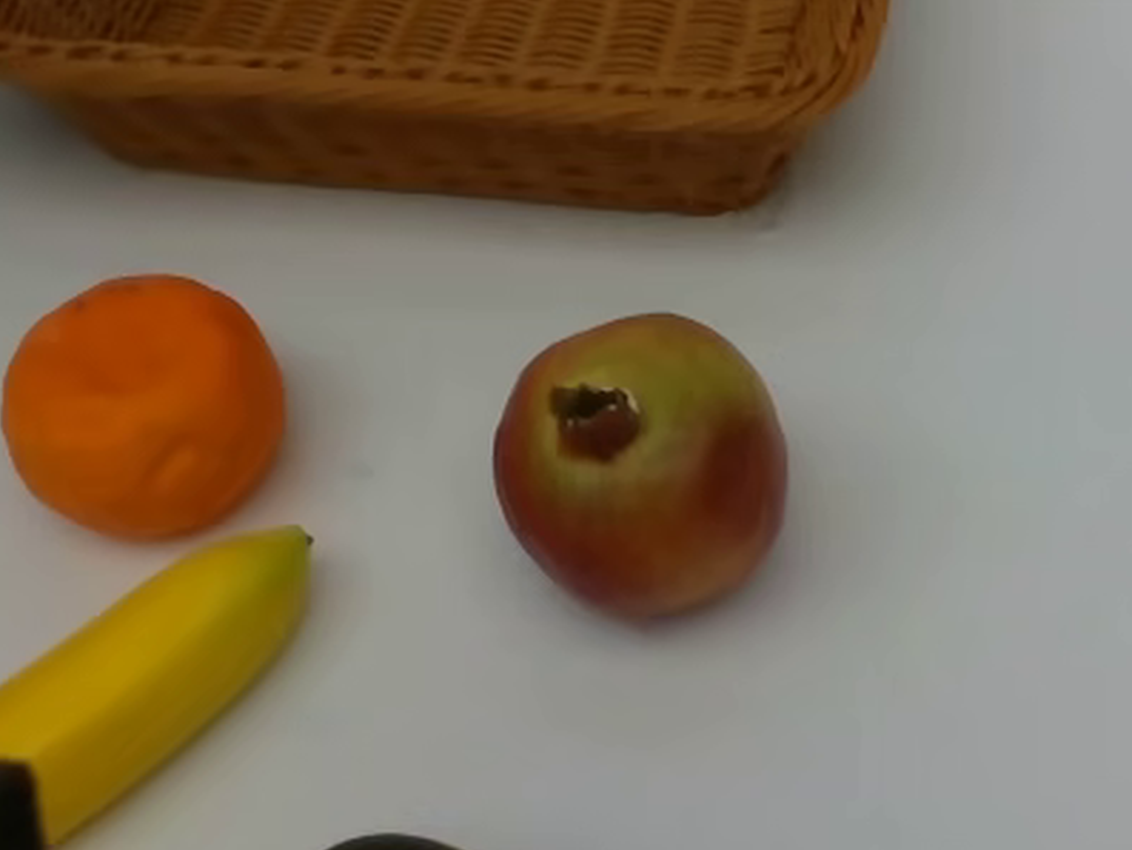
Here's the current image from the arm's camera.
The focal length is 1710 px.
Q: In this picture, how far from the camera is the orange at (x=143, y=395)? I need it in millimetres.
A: Maybe 455 mm.
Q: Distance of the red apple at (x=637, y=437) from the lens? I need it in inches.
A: 15.6 in, roughly.
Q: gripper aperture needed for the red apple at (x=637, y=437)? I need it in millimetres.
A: My estimate is 69 mm.
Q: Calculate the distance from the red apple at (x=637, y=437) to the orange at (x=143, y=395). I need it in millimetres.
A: Roughly 144 mm.
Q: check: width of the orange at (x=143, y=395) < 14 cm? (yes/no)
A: yes
